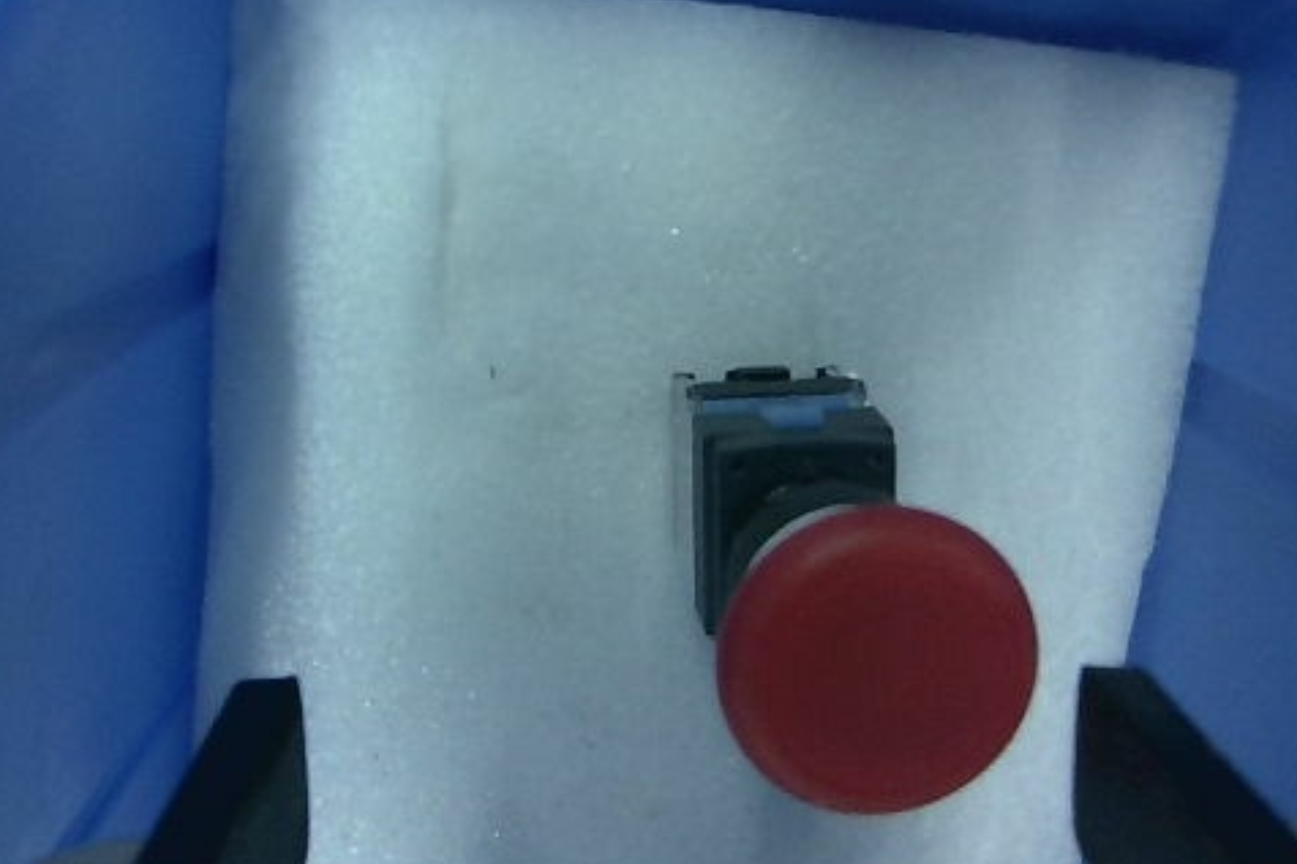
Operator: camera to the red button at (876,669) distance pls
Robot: Around 14.7 cm.
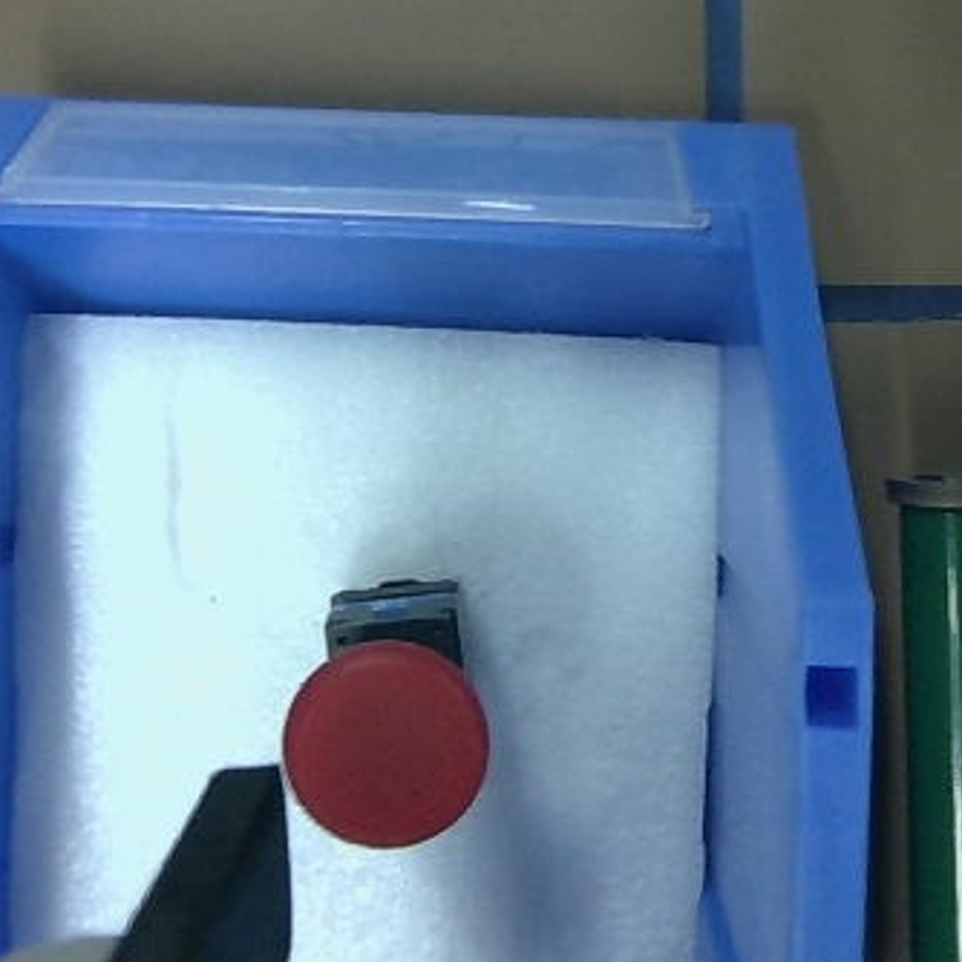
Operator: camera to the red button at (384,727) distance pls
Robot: Around 24.6 cm.
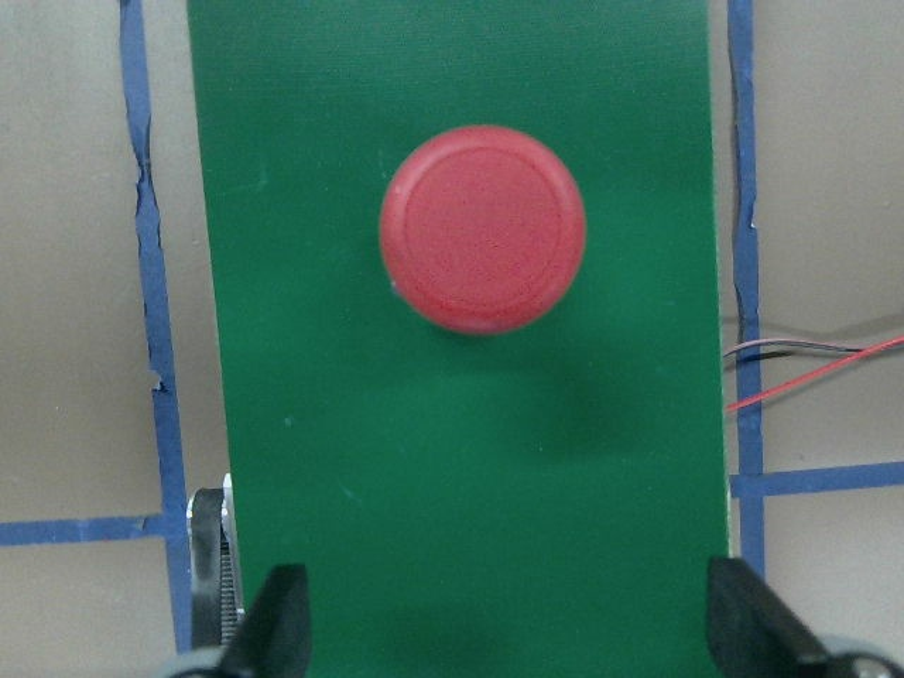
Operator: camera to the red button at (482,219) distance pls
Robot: Around 16.4 cm.
